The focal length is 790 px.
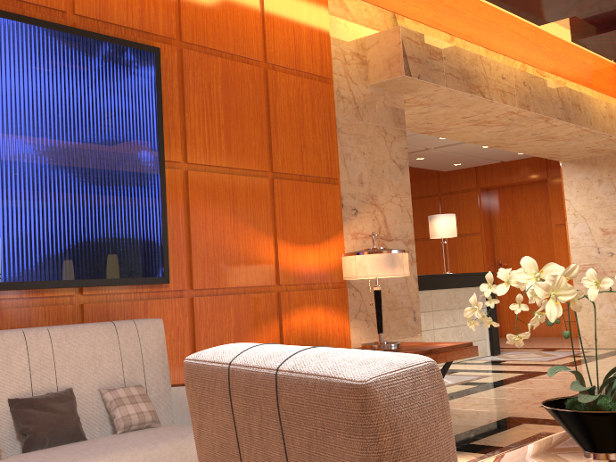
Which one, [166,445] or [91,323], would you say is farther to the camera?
[91,323]

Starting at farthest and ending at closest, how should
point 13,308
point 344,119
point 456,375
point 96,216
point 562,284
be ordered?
point 456,375
point 344,119
point 96,216
point 13,308
point 562,284

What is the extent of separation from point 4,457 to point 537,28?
803 centimetres

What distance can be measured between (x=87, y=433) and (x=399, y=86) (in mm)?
4119

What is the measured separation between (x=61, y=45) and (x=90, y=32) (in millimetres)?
218

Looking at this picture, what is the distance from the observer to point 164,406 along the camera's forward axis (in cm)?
425

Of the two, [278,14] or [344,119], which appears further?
[344,119]

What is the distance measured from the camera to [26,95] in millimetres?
4091

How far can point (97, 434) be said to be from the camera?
3.90 metres

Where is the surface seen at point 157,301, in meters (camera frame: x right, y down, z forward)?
(-0.90, 0.42, 4.70)

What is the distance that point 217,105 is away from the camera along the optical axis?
17.1ft

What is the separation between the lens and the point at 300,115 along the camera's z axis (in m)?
5.88

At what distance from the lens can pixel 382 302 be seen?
257 inches

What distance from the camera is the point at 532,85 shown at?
27.3 ft

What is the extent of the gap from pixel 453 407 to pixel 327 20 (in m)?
3.36

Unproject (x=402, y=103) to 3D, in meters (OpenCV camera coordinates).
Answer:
(0.84, -1.14, 7.04)

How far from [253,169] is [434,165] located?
789cm

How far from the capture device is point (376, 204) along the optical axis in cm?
658

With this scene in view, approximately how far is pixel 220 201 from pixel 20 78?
1.56 metres

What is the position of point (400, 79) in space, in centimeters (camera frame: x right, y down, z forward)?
(77, -126, 657)

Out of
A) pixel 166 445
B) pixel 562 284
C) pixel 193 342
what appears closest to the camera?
pixel 562 284

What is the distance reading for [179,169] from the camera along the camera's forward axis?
16.2ft
